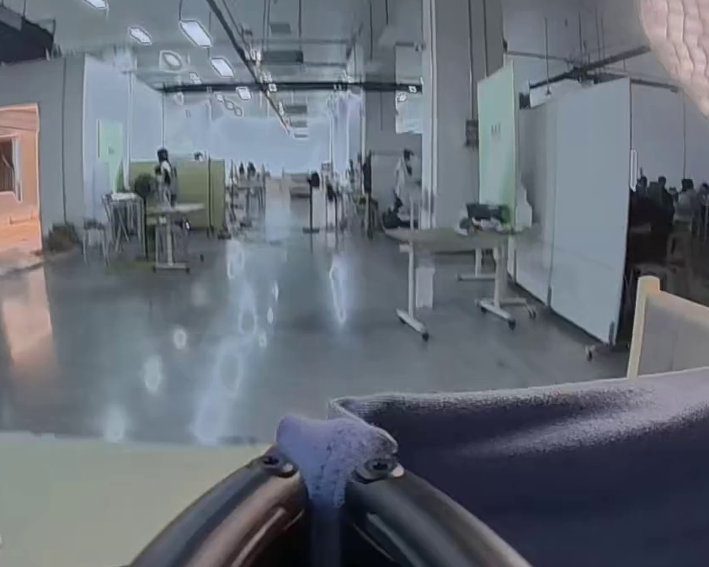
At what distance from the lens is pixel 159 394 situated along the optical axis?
246.7 centimetres

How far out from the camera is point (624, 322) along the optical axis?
115.88 inches

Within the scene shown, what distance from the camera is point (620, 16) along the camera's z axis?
20.011 feet

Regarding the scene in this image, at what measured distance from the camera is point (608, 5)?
603.9cm

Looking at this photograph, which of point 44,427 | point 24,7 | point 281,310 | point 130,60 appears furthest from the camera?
point 130,60

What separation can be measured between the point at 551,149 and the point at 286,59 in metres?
5.379

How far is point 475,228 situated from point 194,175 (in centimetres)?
454.9

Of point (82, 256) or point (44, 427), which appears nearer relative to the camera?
point (44, 427)

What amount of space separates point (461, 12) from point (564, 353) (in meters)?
4.861

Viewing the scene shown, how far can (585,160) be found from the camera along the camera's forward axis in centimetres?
312.4

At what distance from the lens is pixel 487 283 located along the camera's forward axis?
4.952m

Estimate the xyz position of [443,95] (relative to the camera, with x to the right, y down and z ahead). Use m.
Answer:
(1.168, -2.425, 5.814)

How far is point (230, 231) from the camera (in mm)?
6791

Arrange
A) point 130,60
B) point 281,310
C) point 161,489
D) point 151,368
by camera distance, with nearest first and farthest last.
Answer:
1. point 161,489
2. point 151,368
3. point 281,310
4. point 130,60

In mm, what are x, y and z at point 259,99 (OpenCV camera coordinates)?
(-1481, -2845, 6968)

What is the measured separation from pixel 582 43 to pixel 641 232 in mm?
4006

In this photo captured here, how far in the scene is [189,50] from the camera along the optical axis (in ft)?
21.962

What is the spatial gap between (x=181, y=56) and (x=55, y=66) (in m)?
2.013

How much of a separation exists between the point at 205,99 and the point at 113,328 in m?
4.598

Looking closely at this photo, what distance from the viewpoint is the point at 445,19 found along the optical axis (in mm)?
5612

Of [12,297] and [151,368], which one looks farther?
[12,297]

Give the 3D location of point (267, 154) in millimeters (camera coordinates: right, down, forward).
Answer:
(-1358, -1995, 7158)

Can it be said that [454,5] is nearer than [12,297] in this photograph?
No
